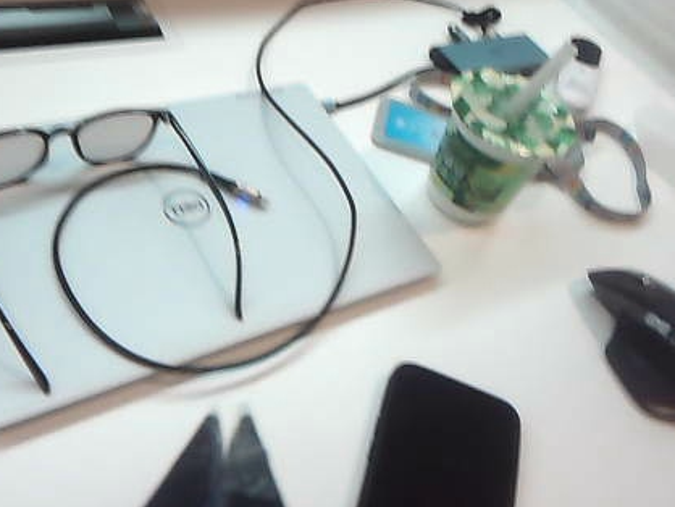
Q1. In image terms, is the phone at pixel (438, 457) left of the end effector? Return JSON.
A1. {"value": false}

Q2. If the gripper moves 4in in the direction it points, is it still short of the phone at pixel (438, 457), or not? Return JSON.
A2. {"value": true}

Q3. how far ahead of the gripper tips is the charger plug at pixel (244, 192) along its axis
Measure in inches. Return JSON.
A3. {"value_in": 14.4}

